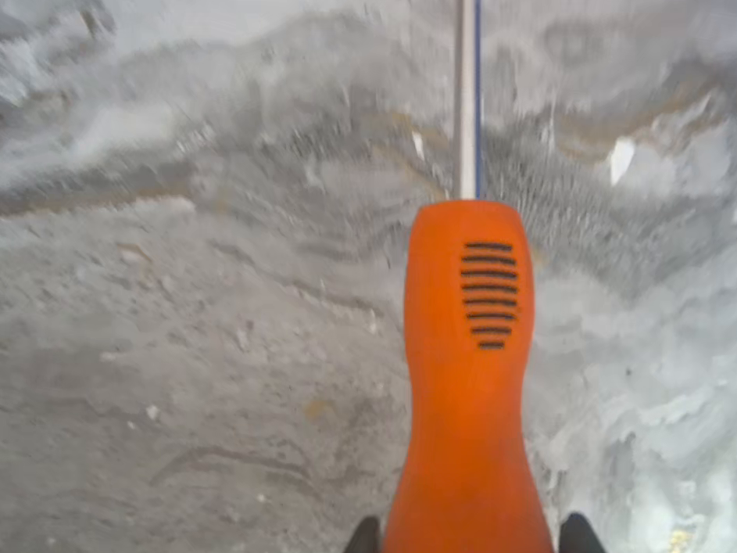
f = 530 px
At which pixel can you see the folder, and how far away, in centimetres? No folder visible.
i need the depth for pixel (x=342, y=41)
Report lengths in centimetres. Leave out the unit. 15.8
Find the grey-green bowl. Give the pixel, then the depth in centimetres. Can't see any grey-green bowl.
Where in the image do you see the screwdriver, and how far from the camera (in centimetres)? (x=467, y=381), 8.2 centimeters
